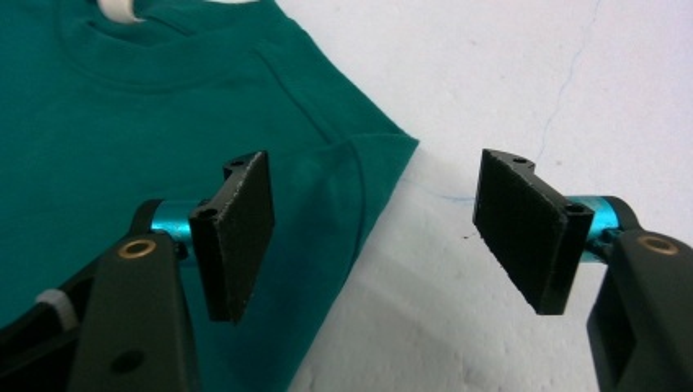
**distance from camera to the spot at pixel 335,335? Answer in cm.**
11.7 centimeters, roughly.

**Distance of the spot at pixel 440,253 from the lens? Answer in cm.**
About 12.7 centimeters from the camera.

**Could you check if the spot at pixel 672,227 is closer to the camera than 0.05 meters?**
no

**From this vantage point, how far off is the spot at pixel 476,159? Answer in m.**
Roughly 0.142 meters from the viewpoint.

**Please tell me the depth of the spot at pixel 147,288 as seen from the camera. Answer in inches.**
Depth: 2.3 inches.

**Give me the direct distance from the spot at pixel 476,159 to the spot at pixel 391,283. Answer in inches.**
approx 2.4 inches

